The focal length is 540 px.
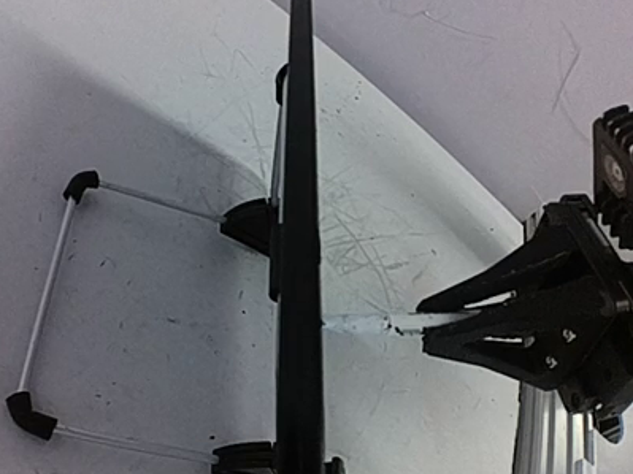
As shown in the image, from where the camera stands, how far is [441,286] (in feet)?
1.570

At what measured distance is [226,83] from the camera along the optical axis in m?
0.469

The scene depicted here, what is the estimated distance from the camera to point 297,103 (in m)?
0.104

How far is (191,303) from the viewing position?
305 mm

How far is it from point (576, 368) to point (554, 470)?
225 mm

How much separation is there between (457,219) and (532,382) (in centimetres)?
35.6

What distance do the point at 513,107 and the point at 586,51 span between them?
12.3cm

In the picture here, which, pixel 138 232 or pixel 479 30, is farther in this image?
pixel 479 30

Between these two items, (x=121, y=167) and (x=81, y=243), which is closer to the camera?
(x=81, y=243)

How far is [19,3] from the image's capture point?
1.201 ft

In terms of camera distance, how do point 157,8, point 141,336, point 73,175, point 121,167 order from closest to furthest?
point 141,336, point 73,175, point 121,167, point 157,8

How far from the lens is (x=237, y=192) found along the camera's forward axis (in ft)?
1.272

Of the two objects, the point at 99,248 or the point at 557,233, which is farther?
the point at 99,248

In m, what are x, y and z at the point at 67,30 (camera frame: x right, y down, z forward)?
(-0.201, -0.167, 0.384)

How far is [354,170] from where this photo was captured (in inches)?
20.07

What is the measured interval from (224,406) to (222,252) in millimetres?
106

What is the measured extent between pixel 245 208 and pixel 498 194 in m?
0.473

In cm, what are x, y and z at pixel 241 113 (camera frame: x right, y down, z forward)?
(-6.4, -10.7, 45.5)

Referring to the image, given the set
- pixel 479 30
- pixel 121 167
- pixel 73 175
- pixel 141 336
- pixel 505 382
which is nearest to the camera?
pixel 141 336

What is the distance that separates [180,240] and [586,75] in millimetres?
551

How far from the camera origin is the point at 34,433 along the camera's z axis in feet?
0.671

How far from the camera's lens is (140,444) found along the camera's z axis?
0.235 m

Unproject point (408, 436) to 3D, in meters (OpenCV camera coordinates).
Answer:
(0.062, 0.133, 0.341)
